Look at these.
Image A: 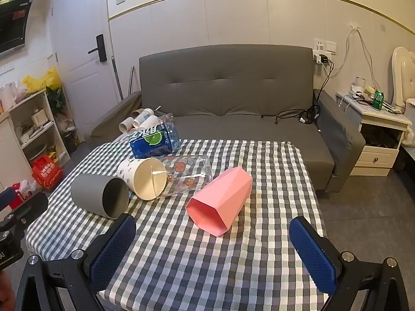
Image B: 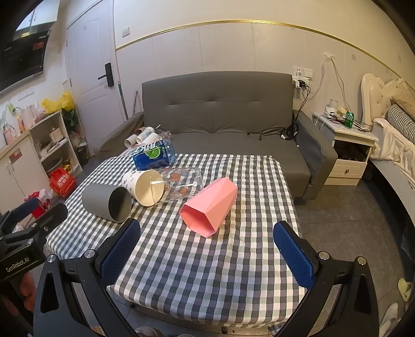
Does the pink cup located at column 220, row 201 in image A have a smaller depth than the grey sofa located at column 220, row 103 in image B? yep
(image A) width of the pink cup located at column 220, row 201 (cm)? 5.8 centimeters
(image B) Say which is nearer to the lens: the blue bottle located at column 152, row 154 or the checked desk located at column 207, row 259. the checked desk
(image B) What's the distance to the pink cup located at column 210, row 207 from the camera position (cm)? 22.7 centimeters
